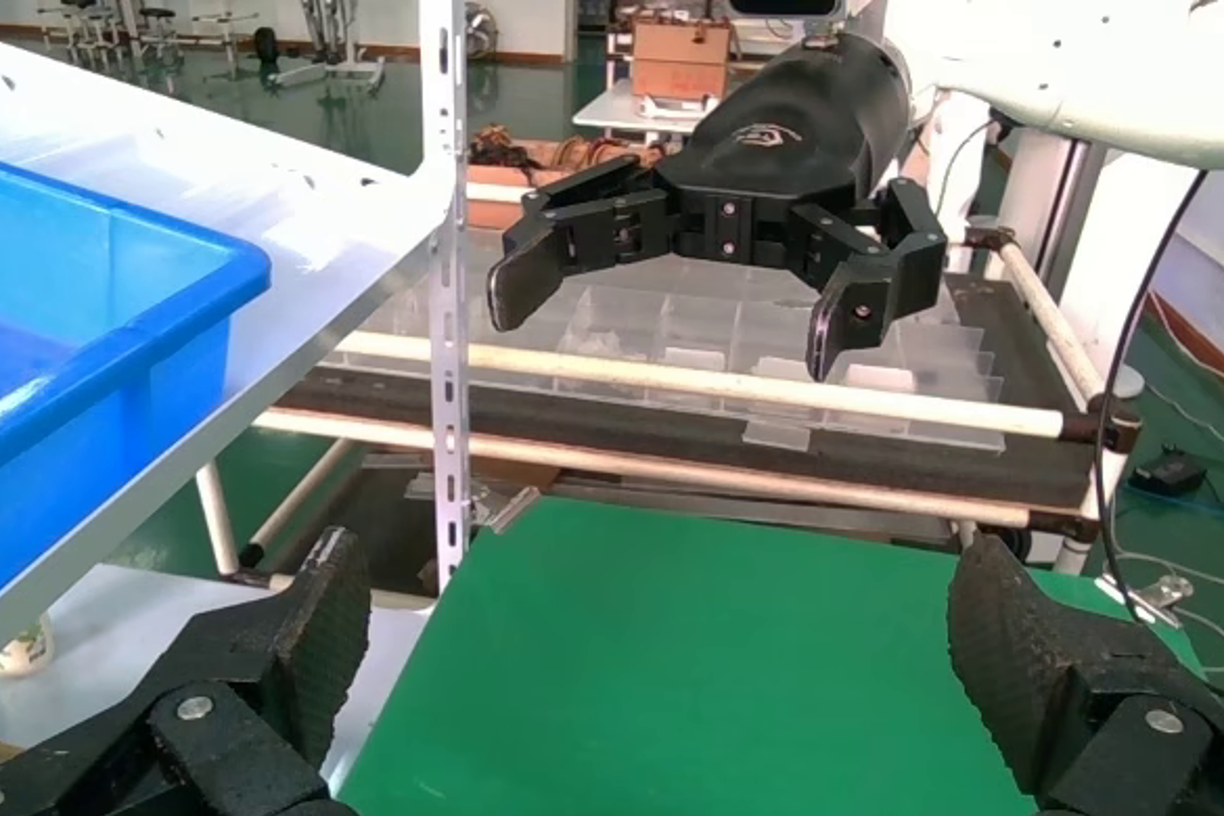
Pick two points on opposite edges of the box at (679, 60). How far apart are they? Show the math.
True size: about 35.0 cm
Endpoints: (635, 59), (727, 62)
Size in pixels = sqrt((727 - 635)^2 + (62 - 59)^2) = 92 px
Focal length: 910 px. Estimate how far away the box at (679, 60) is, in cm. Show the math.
Depth = focal length * true size / size in pixels = 910 * 35.0 / 92 = 346.2 cm
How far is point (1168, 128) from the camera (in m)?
0.490
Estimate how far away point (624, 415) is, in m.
1.044
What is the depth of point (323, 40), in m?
5.084
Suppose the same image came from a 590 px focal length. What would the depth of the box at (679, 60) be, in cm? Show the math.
Depth = focal length * true size / size in pixels = 590 * 35.0 / 92 = 224.5 cm
